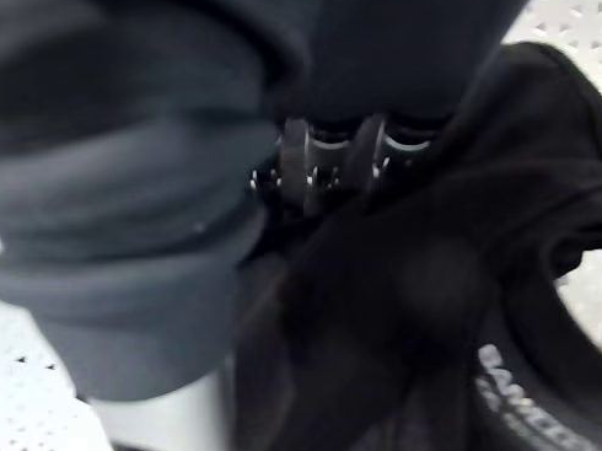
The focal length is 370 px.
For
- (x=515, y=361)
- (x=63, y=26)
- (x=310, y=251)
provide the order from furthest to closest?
(x=310, y=251), (x=515, y=361), (x=63, y=26)

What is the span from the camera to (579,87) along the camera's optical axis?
5.52 inches

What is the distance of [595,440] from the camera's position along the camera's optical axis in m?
0.086

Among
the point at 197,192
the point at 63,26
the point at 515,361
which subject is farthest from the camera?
the point at 515,361

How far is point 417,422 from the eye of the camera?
0.363 ft

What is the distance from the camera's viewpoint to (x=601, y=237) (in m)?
0.116

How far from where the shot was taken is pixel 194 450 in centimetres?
8.2

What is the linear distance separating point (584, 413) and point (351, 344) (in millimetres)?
58

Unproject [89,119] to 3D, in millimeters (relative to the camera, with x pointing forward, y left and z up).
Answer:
(48, 27, 13)

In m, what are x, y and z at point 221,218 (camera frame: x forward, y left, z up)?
(0.066, 0.014, 0.001)

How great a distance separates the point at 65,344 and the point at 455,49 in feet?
0.324

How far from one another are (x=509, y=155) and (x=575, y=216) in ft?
0.110

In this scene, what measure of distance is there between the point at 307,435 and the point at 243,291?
5.0 centimetres

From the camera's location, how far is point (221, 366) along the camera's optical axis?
3.14 inches

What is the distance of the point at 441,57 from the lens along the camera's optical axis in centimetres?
8.7

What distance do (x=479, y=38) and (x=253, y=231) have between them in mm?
64

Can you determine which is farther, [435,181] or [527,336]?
[435,181]

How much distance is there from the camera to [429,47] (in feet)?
0.276

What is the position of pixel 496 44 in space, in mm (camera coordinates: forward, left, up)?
(88, -44, 40)

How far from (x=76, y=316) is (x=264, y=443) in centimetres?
8.1

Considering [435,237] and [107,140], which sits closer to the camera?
[107,140]

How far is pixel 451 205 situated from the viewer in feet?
0.457

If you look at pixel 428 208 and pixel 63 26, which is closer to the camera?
pixel 63 26
